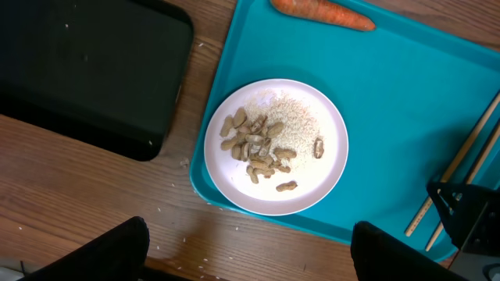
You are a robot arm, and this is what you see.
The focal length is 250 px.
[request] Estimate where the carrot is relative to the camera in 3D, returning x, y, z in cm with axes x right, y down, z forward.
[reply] 7.9, -14.5, 28.1
